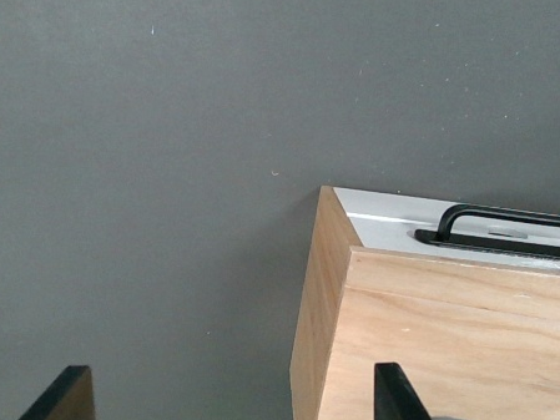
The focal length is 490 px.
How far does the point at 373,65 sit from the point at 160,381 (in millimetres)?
484

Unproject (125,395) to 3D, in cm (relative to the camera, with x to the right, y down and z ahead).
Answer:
(-21.1, 25.3, 64.8)

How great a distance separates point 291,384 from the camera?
61.8cm

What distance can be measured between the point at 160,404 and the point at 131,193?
298mm

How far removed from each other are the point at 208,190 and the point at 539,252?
34.7 centimetres

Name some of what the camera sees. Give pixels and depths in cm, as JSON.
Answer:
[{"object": "cabinet", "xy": [485, 372], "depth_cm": 40.1}]

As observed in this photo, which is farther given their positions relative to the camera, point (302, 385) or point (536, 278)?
point (302, 385)

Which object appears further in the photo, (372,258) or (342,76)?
(342,76)

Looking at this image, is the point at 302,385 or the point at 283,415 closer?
the point at 302,385

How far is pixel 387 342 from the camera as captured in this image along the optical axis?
1.287 feet

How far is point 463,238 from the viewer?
1.395 ft

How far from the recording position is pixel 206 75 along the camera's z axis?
0.533 meters

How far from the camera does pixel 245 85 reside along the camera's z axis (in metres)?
0.538

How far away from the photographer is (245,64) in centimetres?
53.1

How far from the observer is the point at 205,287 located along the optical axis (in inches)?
23.82

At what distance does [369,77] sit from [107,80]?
0.954 feet

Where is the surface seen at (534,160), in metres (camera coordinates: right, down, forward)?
(0.297, -0.058, 0.571)

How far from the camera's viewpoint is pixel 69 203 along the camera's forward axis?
57.0cm
